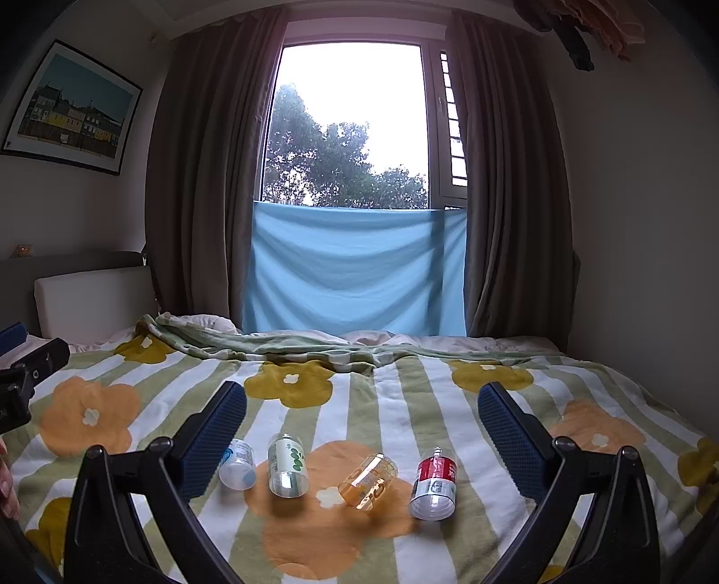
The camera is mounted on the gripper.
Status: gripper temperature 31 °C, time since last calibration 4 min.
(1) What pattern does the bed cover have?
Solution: Stripes with large flowers
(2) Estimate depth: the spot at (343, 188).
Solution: 130.1 centimetres.
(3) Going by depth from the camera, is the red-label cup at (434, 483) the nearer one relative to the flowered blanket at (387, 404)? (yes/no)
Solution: Yes.
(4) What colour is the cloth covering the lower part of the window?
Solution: The cloth is light blue.
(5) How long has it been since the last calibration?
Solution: It has been 4 minutes since the last calibration.
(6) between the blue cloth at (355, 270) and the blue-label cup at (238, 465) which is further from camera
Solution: The blue cloth.
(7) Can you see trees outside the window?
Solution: Yes, there are leafy trees outside the window.
